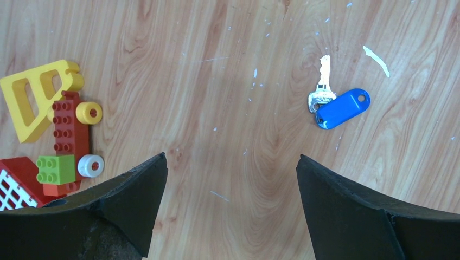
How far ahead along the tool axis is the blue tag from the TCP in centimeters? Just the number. 6.5
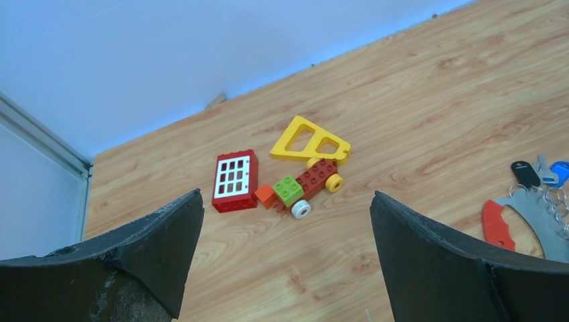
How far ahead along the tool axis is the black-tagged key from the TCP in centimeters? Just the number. 15.9
